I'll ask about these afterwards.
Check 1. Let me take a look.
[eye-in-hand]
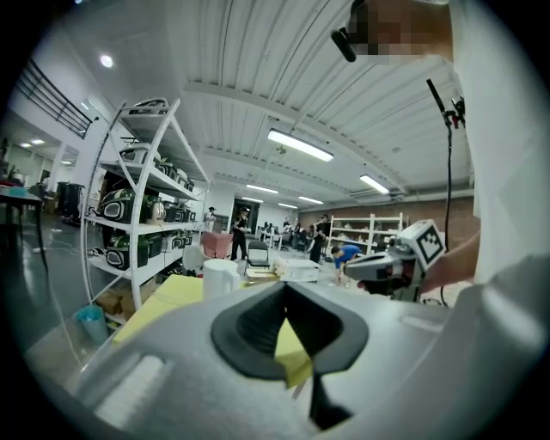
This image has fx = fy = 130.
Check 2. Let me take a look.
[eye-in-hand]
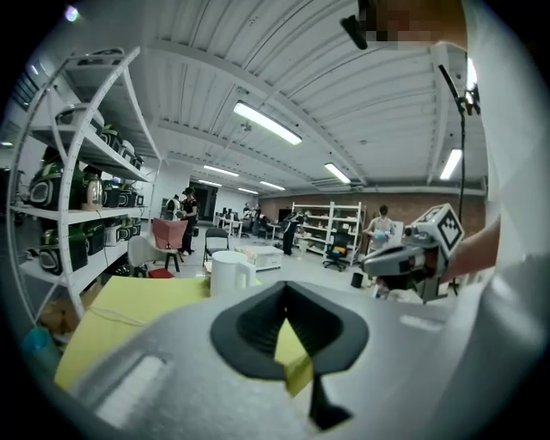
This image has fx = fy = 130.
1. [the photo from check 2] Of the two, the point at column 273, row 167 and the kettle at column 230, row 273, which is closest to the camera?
The kettle at column 230, row 273.
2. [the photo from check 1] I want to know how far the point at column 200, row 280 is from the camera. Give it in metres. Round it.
~0.7 metres.
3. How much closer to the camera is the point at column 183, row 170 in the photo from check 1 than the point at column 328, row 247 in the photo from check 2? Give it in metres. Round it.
2.2 metres.
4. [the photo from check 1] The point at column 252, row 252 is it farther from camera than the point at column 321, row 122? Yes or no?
Yes.
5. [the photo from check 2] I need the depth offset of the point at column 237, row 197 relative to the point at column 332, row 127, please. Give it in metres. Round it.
~3.2 metres.
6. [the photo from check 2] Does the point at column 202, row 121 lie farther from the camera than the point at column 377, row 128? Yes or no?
Yes.
